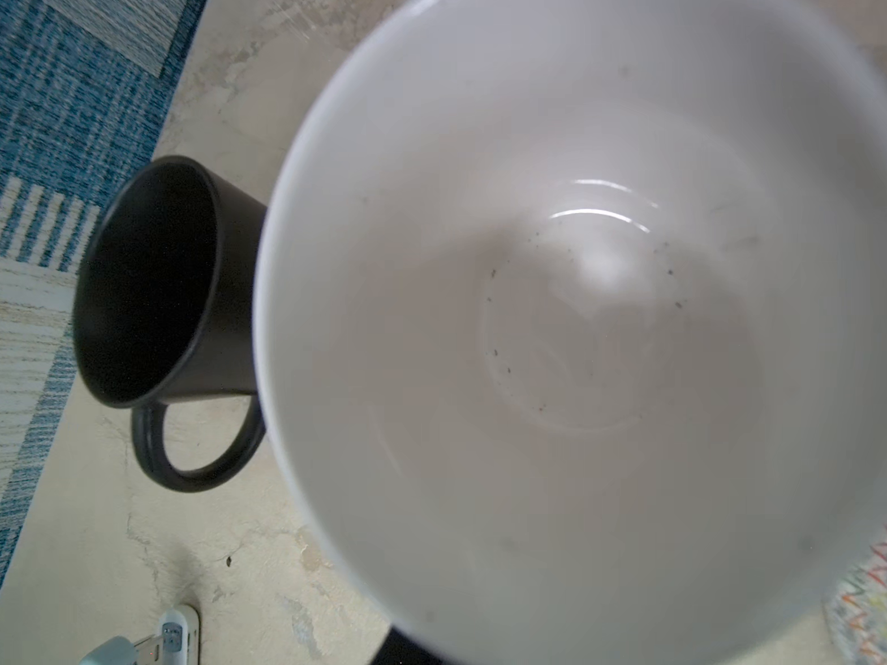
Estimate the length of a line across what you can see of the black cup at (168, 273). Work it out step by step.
Actual span ≈ 12.3 cm
Edges: (168, 156), (168, 487)
Span in pixels = 487 − 156 = 331 px
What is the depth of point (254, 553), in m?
0.240
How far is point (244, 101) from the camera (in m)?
0.320
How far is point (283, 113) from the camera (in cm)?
29.8
